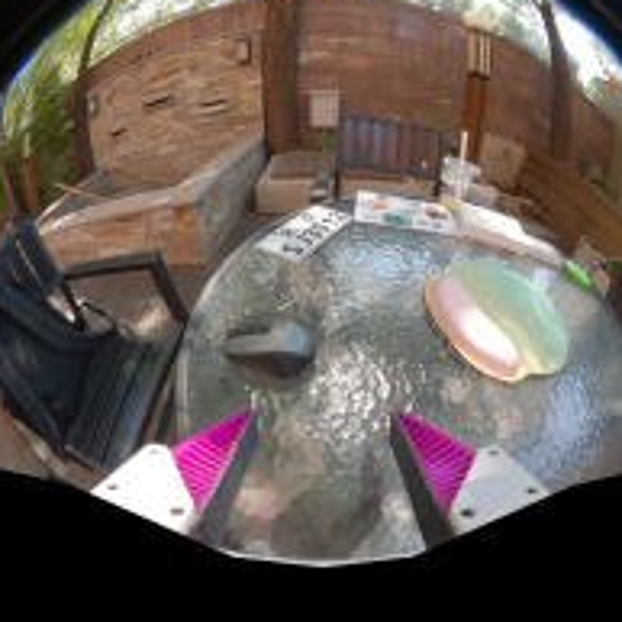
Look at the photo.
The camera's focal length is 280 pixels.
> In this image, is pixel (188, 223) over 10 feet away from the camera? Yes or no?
No.
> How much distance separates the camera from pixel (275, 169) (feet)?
7.2 feet.
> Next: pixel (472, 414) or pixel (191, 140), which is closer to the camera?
Pixel (472, 414).
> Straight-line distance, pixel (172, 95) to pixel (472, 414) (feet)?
12.2 feet.
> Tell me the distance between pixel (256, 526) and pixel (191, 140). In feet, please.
11.7 feet.
